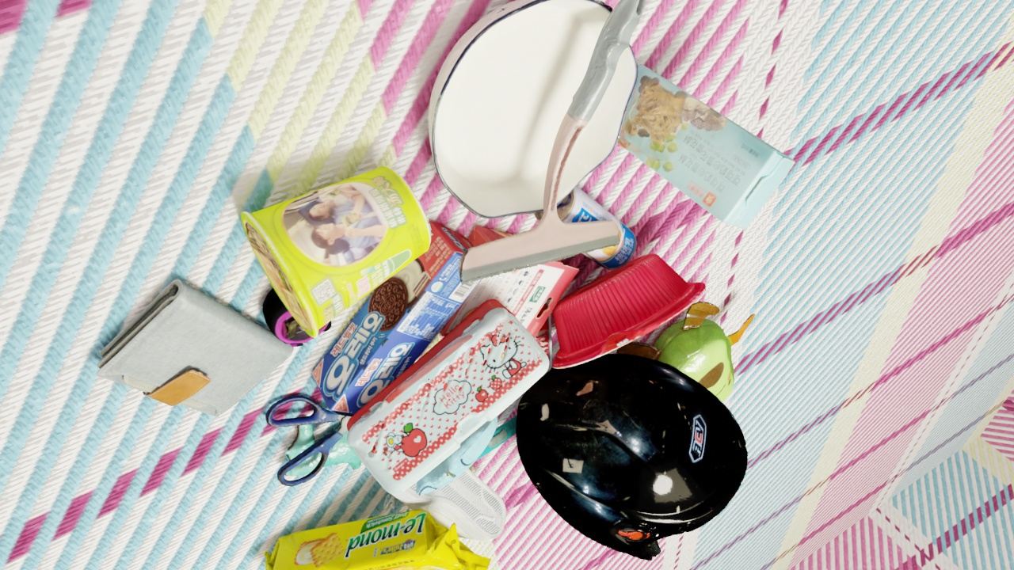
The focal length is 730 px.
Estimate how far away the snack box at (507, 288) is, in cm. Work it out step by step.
Opposite edges: (468, 238), (579, 270)
True span ≈ 12.2 cm
Apparent span = √((579 - 468)² + (270 - 238)²) = 116 px
Distance from the camera = focal length × true span / apparent span = 730 × 12.2 / 116 = 76.8 cm
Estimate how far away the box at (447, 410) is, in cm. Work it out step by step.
Opposite edges: (366, 467), (525, 328)
True span ≈ 20.6 cm
Apparent span = √((525 - 366)² + (467 - 328)²) = 211 px
Distance from the camera = focal length × true span / apparent span = 730 × 20.6 / 211 = 71.3 cm
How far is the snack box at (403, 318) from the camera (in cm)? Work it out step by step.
Opposite edges: (464, 237), (328, 408)
True span ≈ 21.4 cm
Apparent span = √((464 - 328)² + (408 - 237)²) = 218 px
Distance from the camera = focal length × true span / apparent span = 730 × 21.4 / 218 = 71.7 cm
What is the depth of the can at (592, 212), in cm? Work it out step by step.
Opposite edges: (560, 201), (628, 261)
True span ≈ 9.6 cm
Apparent span = √((628 - 560)² + (261 - 201)²) = 91 px
Distance from the camera = focal length × true span / apparent span = 730 × 9.6 / 91 = 77.0 cm
